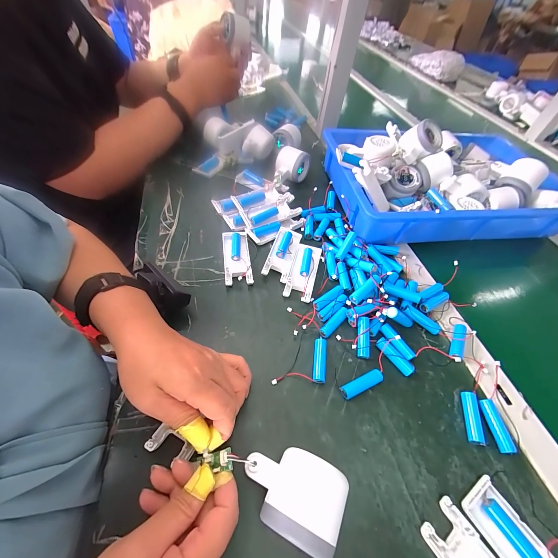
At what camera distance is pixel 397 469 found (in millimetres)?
253

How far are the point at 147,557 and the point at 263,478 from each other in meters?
0.089

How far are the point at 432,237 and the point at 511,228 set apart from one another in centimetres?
13.5

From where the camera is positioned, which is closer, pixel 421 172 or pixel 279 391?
pixel 279 391

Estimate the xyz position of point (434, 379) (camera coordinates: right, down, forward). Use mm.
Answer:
(188, 122, 312)

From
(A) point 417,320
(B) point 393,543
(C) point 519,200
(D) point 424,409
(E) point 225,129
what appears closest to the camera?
(B) point 393,543

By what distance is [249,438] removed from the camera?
0.259 m

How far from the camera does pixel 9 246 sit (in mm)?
232

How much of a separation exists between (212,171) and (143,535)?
53.4 cm

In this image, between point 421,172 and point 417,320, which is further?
point 421,172

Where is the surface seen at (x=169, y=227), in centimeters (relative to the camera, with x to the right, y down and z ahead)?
(-18.3, -8.7, 43.3)

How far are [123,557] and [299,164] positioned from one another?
0.551 m

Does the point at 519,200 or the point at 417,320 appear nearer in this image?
the point at 417,320

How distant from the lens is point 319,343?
0.315 meters

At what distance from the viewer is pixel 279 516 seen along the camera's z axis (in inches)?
7.32

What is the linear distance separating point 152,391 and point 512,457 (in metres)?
0.355

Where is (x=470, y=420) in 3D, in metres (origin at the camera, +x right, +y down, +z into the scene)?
(0.209, 0.155, 0.281)

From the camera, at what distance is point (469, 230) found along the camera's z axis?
42.3cm

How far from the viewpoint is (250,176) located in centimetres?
51.8

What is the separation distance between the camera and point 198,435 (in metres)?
0.212

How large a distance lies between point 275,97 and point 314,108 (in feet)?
1.755

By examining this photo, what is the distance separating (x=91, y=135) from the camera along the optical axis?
44.8 cm

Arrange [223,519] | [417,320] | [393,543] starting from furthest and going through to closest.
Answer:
[417,320] → [393,543] → [223,519]
